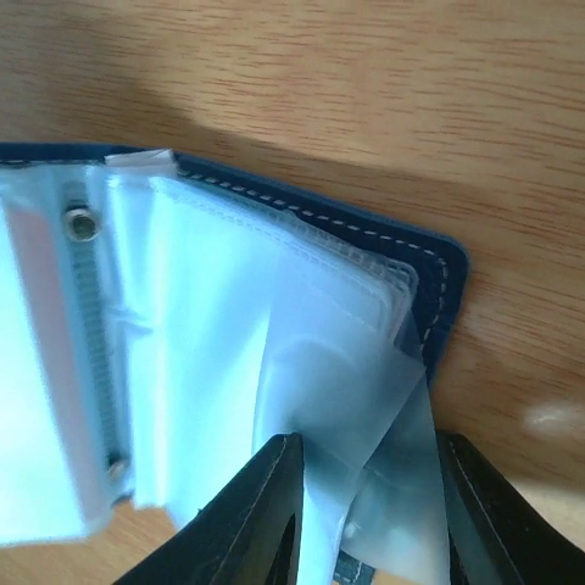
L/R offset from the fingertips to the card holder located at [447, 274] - Right: 1.3 centimetres
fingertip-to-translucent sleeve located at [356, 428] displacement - Left: 0.2 centimetres; up: 1.0 centimetres; back: 0.3 centimetres
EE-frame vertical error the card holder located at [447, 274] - Up: 3.9 centimetres
